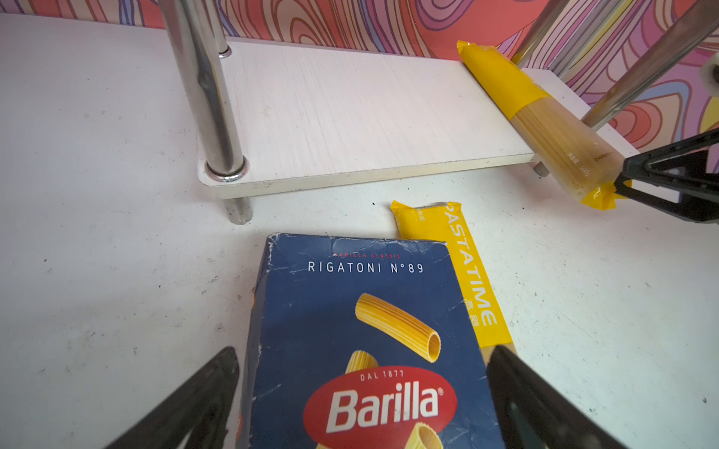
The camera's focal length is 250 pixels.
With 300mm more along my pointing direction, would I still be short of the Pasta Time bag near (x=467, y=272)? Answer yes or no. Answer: No.
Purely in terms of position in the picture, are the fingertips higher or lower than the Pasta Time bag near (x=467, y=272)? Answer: Lower.
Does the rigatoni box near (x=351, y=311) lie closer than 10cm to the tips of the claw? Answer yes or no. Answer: Yes.
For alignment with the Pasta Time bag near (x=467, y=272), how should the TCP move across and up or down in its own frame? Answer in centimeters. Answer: Right: 10.5cm, then down: 6.5cm.
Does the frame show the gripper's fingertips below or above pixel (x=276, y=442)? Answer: Above.
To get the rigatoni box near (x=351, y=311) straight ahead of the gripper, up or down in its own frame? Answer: Down.
